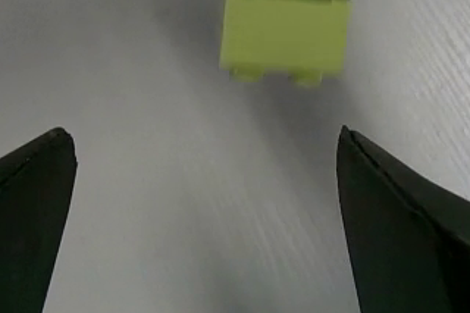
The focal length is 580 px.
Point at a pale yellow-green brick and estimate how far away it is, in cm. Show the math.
Pixel: (285, 31)
Edge pixels: (222, 32), (343, 41)
Size in the image = √((343 - 222)² + (41 - 32)²) = 121 px
Actual size ≈ 3.1 cm
Distance from the camera = focal length · actual size / size in the image = 580 · 3.1 / 121 = 14.9 cm
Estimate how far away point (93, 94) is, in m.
0.37
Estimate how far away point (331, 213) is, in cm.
29.6
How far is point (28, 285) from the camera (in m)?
0.12
